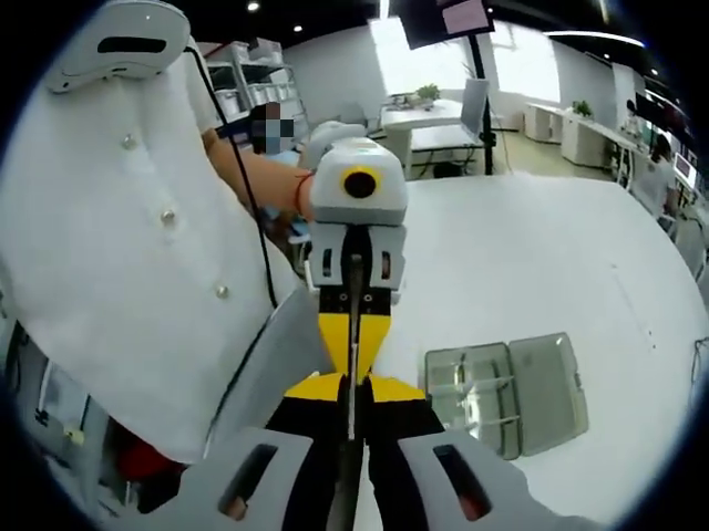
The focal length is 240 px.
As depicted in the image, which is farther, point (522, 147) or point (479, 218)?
point (522, 147)

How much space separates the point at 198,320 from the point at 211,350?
0.102ft

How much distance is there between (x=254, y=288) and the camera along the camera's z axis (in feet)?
0.797

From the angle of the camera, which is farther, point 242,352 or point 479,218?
point 479,218

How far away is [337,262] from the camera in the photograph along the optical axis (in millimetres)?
178

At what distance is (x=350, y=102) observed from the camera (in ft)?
10.663

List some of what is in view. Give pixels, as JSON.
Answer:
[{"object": "box", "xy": [554, 383]}]

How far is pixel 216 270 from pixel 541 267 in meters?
0.543

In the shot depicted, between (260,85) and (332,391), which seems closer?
(332,391)

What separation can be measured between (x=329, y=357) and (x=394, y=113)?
2.785 m

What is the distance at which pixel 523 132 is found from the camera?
319.8 centimetres

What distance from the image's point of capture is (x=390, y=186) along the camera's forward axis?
15.8 centimetres

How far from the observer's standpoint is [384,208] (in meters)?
0.175

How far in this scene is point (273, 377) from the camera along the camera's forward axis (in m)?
0.241

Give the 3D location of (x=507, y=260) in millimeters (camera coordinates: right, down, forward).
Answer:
(314, -22, 409)

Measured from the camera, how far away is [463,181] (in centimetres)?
68.0

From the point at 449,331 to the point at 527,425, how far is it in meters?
0.199

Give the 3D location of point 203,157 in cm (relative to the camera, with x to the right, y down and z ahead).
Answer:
(-16.8, -12.6, 19.8)
